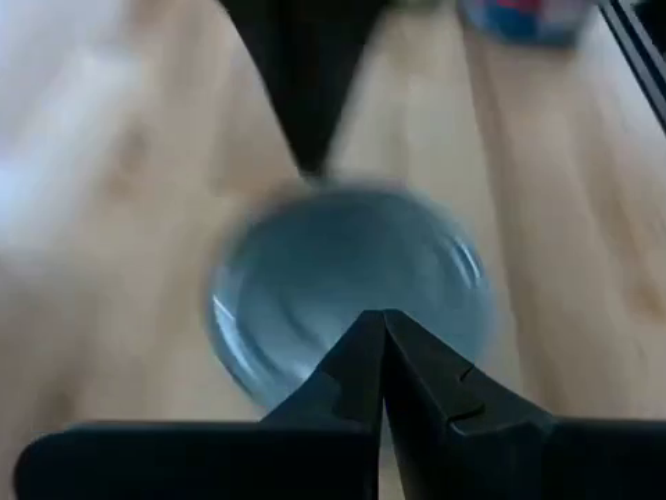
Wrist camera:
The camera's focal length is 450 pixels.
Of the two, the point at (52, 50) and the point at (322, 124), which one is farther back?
The point at (52, 50) is further.

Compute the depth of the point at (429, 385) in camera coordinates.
6.8 centimetres, roughly.

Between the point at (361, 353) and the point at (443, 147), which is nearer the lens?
Pretty sure it's the point at (361, 353).

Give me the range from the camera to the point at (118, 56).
I'd say 25.3 centimetres.

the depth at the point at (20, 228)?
The depth is 18.6 centimetres.

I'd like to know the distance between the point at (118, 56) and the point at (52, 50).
Somewhere around 3.9 centimetres.

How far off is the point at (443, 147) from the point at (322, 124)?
The distance is about 8.3 centimetres.

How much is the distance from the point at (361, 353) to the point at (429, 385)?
Straight line: 1.5 centimetres.

